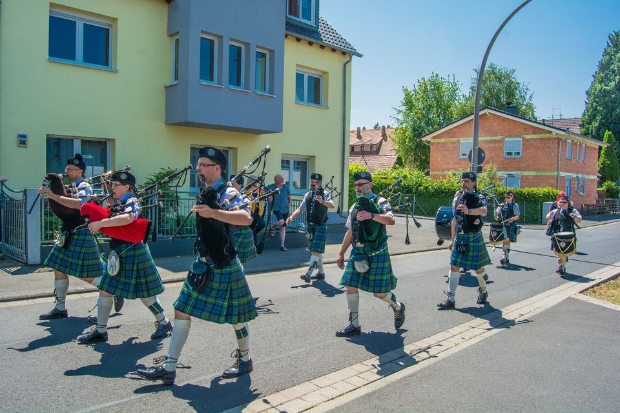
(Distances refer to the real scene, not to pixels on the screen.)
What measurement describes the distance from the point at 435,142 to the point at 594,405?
3687cm

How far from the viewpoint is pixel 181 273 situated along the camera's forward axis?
371 inches

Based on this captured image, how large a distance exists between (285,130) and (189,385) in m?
13.6

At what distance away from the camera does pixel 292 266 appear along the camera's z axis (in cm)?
1079

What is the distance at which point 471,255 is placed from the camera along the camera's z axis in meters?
7.39

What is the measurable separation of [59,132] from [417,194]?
73.1 feet

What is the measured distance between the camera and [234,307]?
173 inches

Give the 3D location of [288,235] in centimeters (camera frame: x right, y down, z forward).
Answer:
(-55, 75, 1325)

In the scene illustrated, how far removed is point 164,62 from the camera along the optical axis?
1396cm

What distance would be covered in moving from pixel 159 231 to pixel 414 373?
25.8ft

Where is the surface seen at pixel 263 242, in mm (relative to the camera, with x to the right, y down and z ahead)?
(-772, 602, 8578)

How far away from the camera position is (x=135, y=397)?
159 inches

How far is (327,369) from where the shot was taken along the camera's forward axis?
4867mm

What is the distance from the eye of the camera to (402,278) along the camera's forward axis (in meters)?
9.88

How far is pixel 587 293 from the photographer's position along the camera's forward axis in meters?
9.03

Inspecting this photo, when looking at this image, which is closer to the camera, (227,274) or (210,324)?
(227,274)

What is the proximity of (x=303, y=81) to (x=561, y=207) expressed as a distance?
10.2m

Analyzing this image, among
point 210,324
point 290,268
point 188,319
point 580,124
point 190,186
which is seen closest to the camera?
point 188,319

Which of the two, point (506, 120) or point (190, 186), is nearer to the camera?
point (190, 186)

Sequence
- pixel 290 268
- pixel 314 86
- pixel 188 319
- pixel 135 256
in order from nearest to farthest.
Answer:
1. pixel 188 319
2. pixel 135 256
3. pixel 290 268
4. pixel 314 86

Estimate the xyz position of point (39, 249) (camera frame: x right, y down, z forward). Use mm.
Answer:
(-4867, 771, 9344)

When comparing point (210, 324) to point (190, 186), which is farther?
point (190, 186)

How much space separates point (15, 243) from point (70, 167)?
4362 mm
